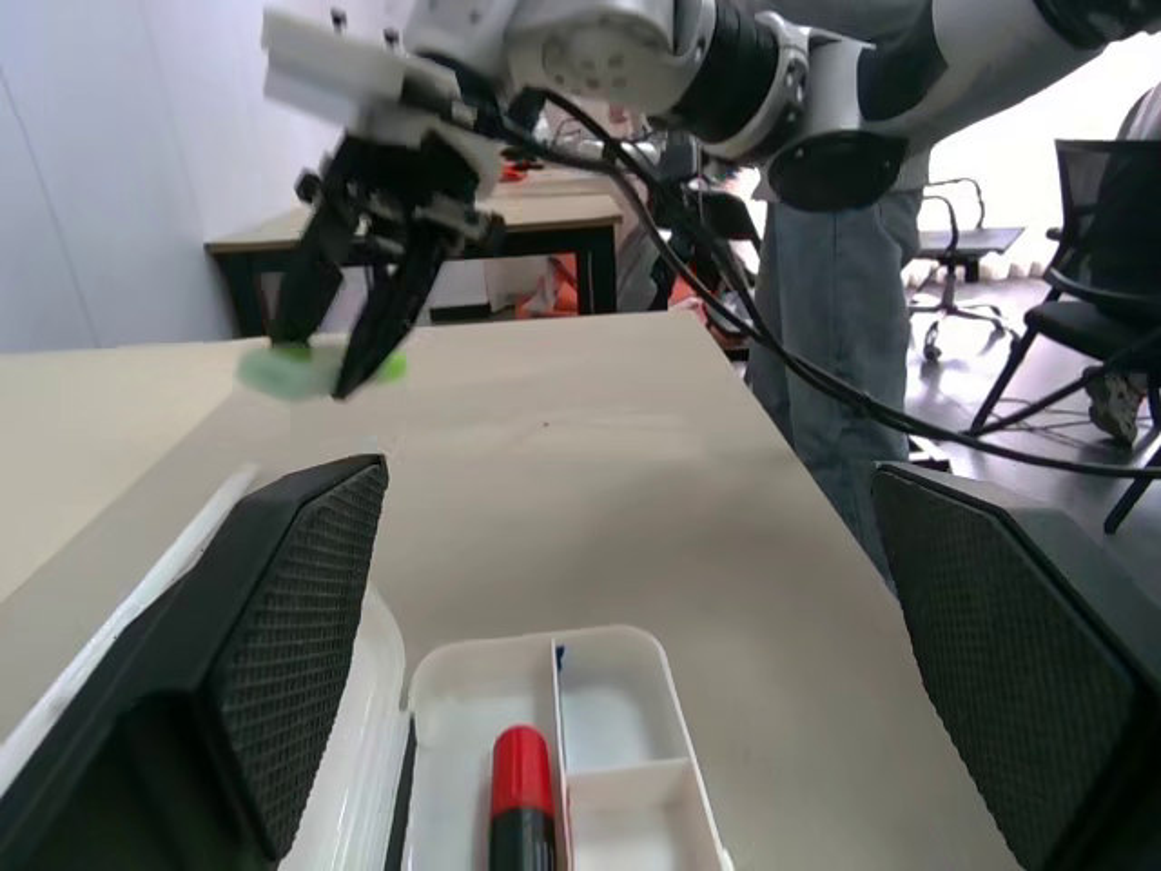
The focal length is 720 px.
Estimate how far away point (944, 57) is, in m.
0.295
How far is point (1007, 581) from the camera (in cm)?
7.1
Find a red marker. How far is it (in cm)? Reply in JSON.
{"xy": [521, 839], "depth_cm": 18.7}
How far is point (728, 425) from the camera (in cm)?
46.3
